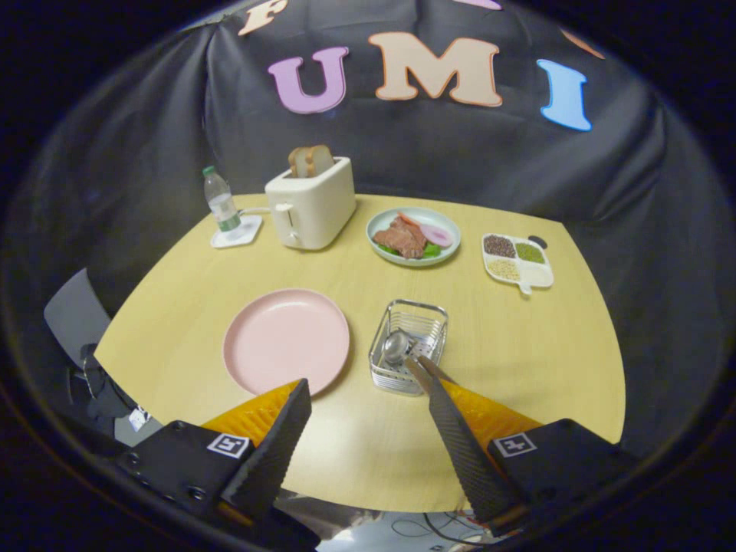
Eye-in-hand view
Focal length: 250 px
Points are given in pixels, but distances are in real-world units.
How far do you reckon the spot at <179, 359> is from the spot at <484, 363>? About 0.537 m
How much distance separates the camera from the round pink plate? About 0.381 m
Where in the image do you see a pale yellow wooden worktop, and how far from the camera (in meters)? <533, 360>, 0.327 m
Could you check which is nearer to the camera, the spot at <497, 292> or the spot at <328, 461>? The spot at <328, 461>
